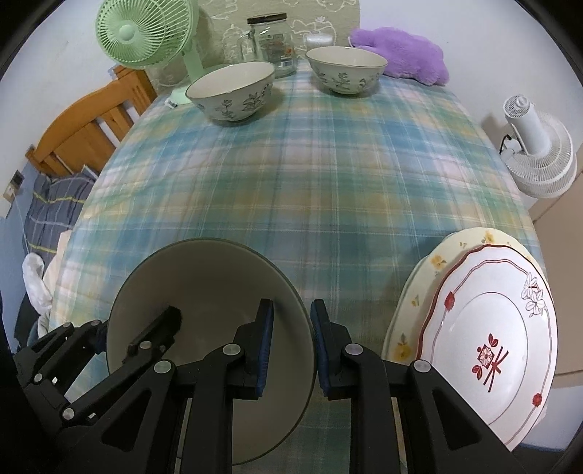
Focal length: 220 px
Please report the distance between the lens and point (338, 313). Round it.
~16 centimetres

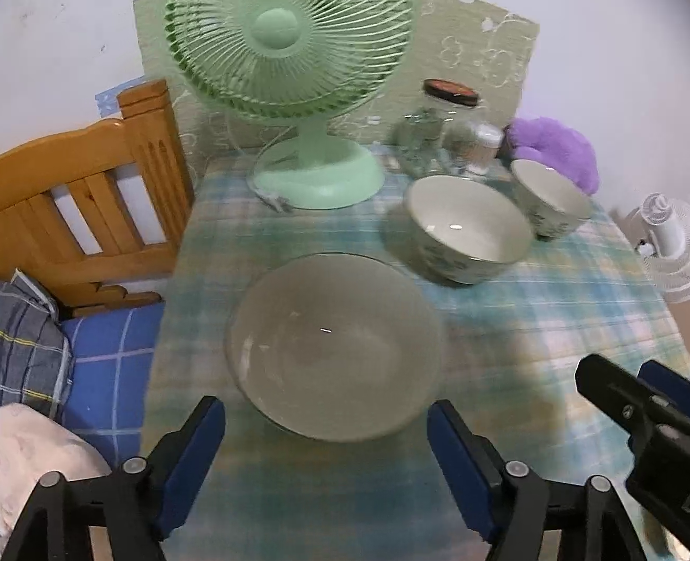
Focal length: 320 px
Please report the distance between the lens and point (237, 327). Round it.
~18 centimetres

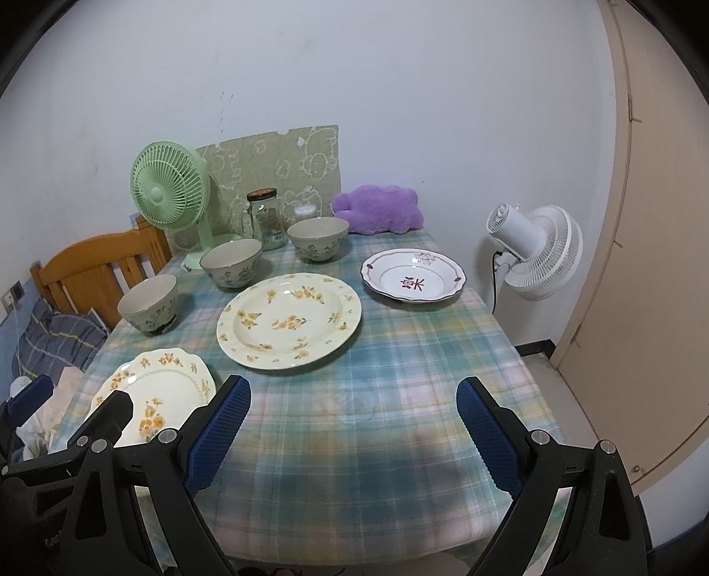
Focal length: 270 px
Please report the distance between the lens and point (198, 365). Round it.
~29 centimetres

